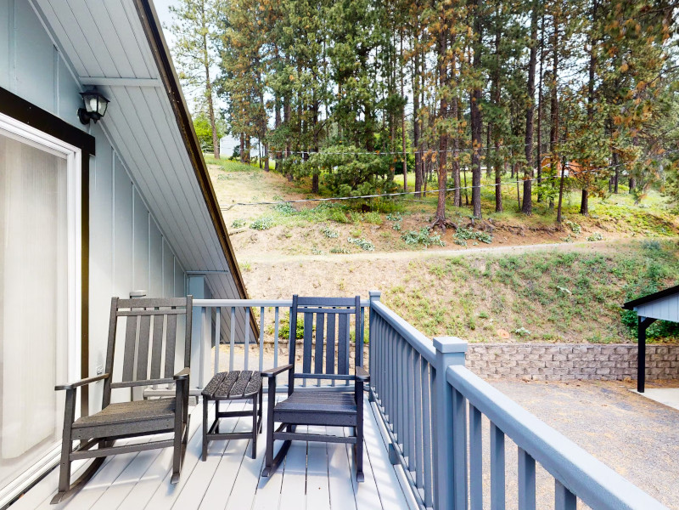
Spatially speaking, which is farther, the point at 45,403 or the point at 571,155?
the point at 571,155

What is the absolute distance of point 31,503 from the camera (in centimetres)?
207

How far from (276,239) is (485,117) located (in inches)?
358

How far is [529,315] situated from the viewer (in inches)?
409

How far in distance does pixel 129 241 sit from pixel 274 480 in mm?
2353

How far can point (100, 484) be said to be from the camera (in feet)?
7.39

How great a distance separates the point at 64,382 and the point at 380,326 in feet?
7.44

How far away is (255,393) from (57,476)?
4.13 feet

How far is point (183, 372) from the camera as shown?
247 centimetres

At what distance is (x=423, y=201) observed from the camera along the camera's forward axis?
15.2 meters

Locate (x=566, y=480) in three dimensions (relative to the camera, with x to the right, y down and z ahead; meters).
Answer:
(0.45, 0.45, 0.77)

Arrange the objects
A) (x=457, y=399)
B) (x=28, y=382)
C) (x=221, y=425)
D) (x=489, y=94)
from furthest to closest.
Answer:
(x=489, y=94) > (x=221, y=425) > (x=28, y=382) > (x=457, y=399)

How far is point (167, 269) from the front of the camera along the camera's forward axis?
414 cm

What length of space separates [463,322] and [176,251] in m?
7.96

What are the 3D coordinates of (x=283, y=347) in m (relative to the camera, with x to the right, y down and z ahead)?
(-1.34, 2.19, 9.11)

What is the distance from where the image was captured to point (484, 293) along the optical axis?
35.7 ft

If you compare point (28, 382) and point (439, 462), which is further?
point (28, 382)

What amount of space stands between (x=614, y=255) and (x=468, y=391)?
1383cm

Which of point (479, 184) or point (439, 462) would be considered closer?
point (439, 462)

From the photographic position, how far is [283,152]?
15.8m

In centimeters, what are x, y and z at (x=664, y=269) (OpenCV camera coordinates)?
(981, 42, 1154)

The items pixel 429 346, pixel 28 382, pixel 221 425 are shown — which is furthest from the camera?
pixel 221 425

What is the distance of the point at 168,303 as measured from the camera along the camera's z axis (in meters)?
2.91
